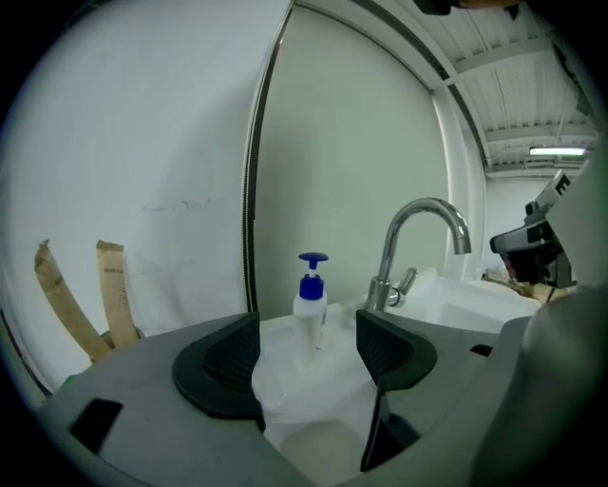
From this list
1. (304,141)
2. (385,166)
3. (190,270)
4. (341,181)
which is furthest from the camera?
(385,166)

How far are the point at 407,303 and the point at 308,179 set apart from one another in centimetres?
45.9

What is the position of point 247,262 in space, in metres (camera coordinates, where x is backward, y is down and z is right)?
(-0.354, 0.051, -0.155)

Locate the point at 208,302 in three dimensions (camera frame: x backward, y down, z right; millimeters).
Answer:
(-187, 94, -153)

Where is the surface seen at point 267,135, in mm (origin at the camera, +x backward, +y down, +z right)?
(-333, -293, -110)

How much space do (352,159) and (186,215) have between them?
0.50m

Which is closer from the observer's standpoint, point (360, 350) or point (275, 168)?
point (360, 350)

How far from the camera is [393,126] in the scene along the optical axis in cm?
53.1

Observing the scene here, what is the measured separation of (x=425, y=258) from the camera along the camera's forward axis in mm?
729

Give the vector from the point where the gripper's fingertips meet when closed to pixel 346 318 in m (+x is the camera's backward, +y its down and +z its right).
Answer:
(-0.172, 0.109, 0.075)

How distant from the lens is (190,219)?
167mm

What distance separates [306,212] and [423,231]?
717mm

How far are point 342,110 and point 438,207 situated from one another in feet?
1.68

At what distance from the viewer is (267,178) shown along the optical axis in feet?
1.15

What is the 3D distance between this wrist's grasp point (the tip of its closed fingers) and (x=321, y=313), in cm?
6.5

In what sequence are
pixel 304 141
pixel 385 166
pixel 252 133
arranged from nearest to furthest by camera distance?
pixel 252 133, pixel 304 141, pixel 385 166

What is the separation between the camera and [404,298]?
27.9cm

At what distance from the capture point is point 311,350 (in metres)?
0.16

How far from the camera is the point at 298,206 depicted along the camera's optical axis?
15.47 inches

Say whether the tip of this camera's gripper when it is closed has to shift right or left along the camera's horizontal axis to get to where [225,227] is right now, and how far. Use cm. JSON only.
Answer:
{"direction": "left", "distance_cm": 12.5}

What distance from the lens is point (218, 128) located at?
6.33 inches

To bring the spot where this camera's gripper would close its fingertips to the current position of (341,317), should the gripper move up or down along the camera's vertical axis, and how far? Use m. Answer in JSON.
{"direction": "down", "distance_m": 0.105}

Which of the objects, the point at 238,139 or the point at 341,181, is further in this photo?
the point at 341,181

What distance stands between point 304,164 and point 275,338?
0.43 metres

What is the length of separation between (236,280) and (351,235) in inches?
15.25

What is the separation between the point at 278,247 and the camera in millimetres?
383

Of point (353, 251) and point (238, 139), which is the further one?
point (353, 251)
